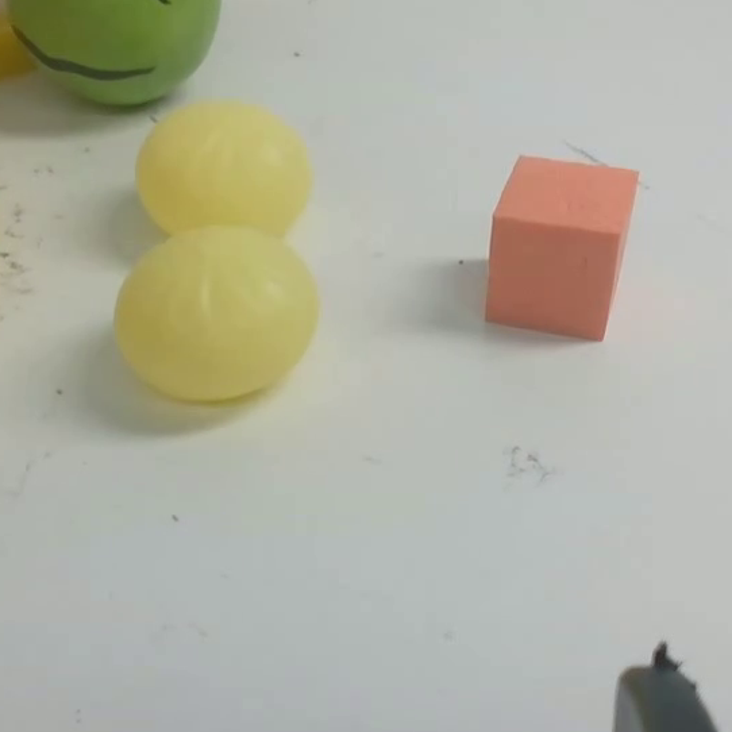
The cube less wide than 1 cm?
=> No
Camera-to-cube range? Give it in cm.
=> 33.4 cm
